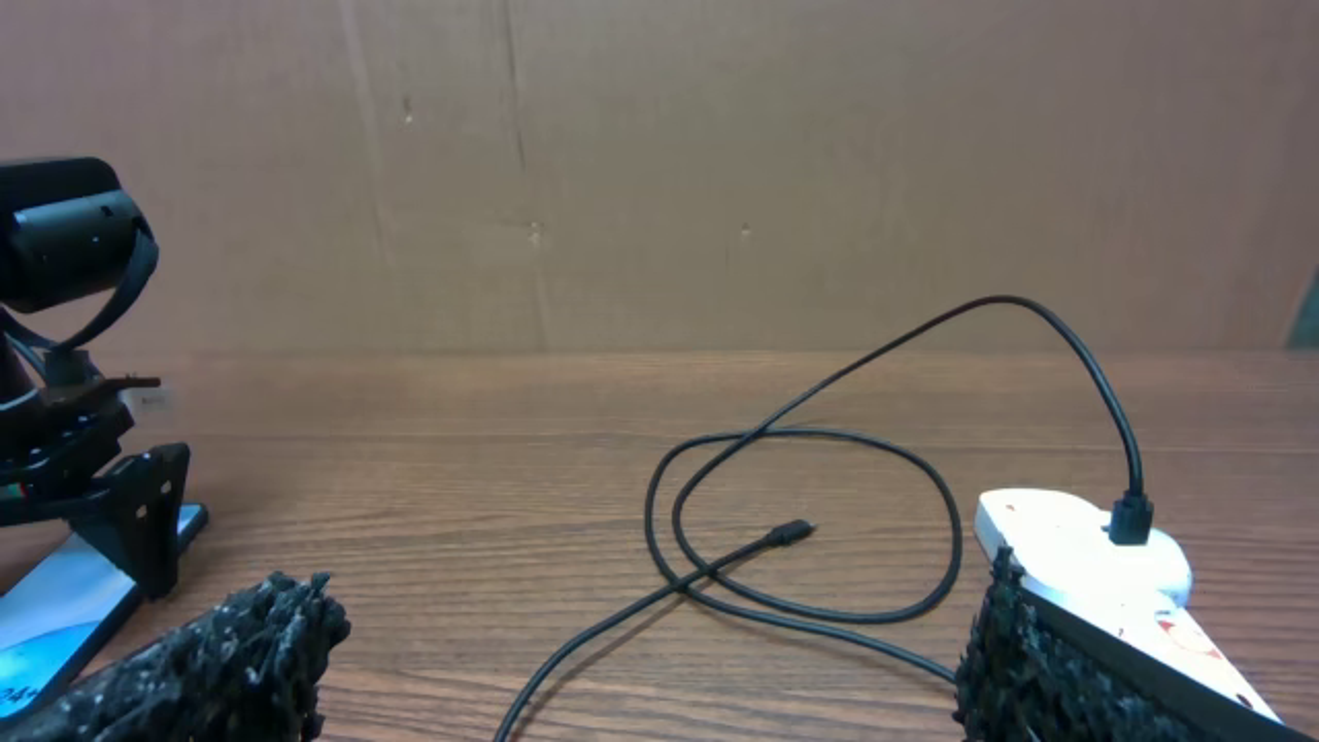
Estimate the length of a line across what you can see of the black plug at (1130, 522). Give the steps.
True size ≈ 2.4 cm
Opposite edges: (1130, 491), (1130, 545)
Size in the image = 545 - 491 = 54 px
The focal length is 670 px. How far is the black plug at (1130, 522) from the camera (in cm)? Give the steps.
Depth = focal length * true size / size in the image = 670 * 2.4 / 54 = 29.8 cm
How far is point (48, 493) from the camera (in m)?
0.305
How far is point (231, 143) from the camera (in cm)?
60.8
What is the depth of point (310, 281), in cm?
65.6
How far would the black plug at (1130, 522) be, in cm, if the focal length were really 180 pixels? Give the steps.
Depth = focal length * true size / size in the image = 180 * 2.4 / 54 = 8.0 cm
